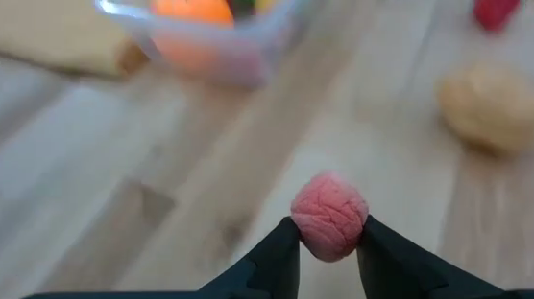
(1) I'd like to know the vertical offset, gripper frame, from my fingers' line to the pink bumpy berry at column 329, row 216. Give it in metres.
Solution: 0.012 up
